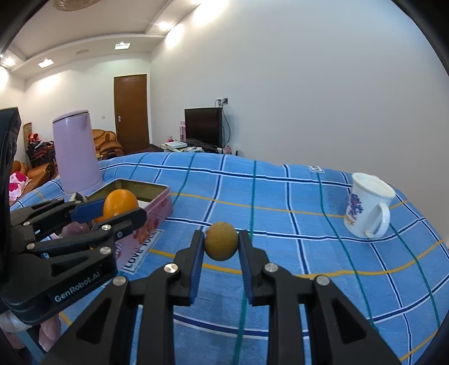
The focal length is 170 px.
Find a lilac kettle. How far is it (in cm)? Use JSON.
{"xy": [80, 173], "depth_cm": 34.9}
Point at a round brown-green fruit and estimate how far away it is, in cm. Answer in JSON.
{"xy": [222, 240], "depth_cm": 11.0}
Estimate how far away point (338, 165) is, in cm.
101.7
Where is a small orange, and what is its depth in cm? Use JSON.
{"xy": [120, 200], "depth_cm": 13.4}
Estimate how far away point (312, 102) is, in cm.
102.1
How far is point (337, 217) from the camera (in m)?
0.292
